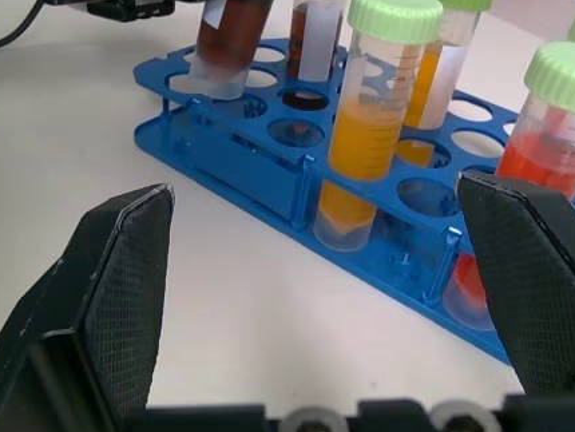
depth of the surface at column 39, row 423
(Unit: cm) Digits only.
6.1
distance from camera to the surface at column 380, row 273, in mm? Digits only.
241
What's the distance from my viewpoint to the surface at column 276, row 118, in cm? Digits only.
25.6
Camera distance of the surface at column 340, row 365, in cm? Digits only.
21.2
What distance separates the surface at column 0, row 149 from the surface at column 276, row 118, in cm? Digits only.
15.4
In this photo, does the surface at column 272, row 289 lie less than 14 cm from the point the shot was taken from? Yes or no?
No
